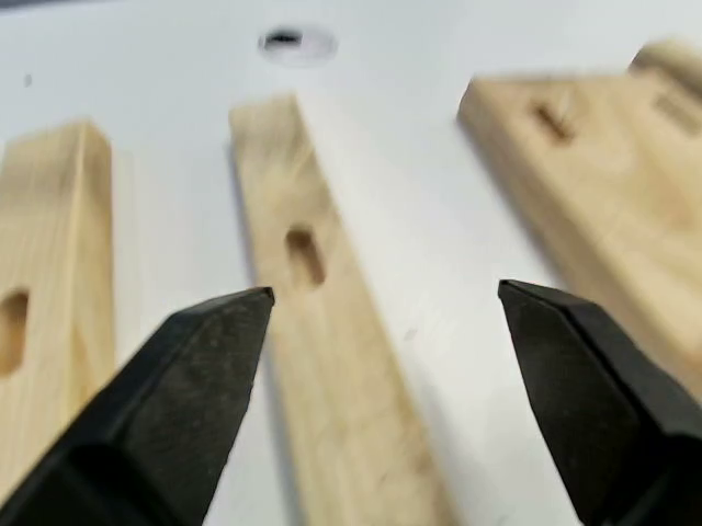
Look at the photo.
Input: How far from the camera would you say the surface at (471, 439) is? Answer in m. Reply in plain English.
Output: The range from the camera to the surface at (471, 439) is 0.116 m.
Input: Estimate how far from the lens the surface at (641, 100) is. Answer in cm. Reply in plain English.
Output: From where the picture was taken, the surface at (641, 100) is about 20.7 cm away.
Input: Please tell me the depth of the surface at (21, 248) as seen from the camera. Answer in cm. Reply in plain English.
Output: The depth of the surface at (21, 248) is 13.2 cm.
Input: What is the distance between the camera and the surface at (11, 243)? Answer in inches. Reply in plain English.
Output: Along the camera's viewing axis, the surface at (11, 243) is 5.2 in out.
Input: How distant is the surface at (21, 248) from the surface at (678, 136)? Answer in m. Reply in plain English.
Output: distance from the surface at (678, 136) to the surface at (21, 248) is roughly 0.333 m
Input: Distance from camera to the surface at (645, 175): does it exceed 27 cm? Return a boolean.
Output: False
